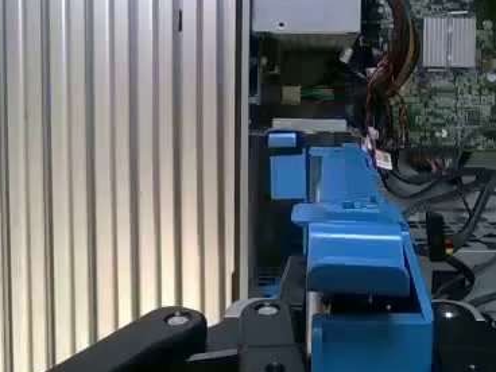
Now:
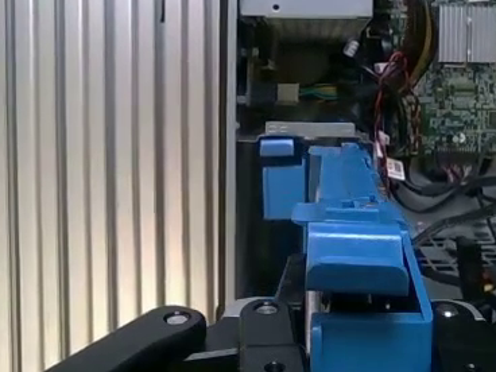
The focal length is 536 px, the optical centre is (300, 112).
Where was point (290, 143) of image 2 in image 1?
[293, 136]
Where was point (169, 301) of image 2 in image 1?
[185, 277]
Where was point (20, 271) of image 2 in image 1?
[55, 251]
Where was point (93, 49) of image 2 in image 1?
[119, 55]
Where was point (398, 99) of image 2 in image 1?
[385, 99]
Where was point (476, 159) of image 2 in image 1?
[456, 152]
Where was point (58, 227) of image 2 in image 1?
[88, 212]
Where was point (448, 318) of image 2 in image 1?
on the gripper
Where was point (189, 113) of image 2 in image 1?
[203, 112]
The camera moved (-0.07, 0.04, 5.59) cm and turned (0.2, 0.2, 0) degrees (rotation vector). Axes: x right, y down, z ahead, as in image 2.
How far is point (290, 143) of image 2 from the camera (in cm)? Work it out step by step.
Same point in image 1: (293, 136)
Lens distortion: small
Without the rotation = (293, 136) rotated by (-0.2, -0.2, 0) degrees = (291, 138)
Disparity in y = 138 − 143 = -5 px, too small to triangulate
Depth ≈ 26.0 cm
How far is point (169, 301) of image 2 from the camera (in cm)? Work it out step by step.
Same point in image 1: (185, 277)
Lens distortion: small
Without the rotation = (185, 277) rotated by (-0.2, -0.2, 0) degrees = (183, 279)
Disparity in y = 279 − 301 = -22 px
Pixels from centre = 279 − 112 = 167 px
Depth = (focal length × move down − pixels from centre × move ahead) / disparity = (536 × 0.04 − 167 × 5.59) / (-22) = (21.44 − 933.53) / (-22) = -912.09 / (-22) = 41.5 cm
